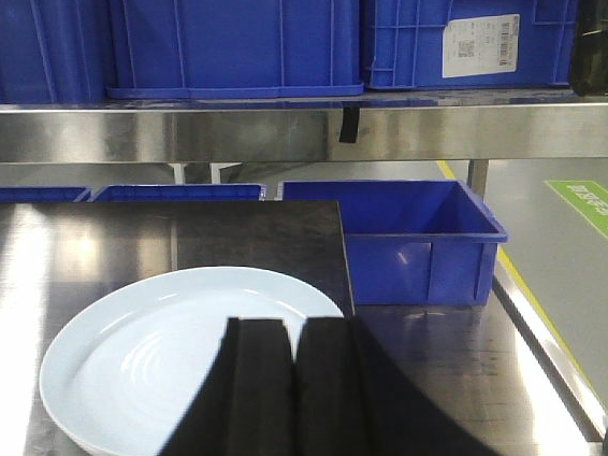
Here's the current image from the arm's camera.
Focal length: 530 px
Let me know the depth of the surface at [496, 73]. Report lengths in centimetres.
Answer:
75.3
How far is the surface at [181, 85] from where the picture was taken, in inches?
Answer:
28.9
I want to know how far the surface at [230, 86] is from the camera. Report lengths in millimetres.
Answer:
738
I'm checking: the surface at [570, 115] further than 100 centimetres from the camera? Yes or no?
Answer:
No
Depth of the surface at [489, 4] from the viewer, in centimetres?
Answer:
71.1
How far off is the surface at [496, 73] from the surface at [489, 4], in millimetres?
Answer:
93
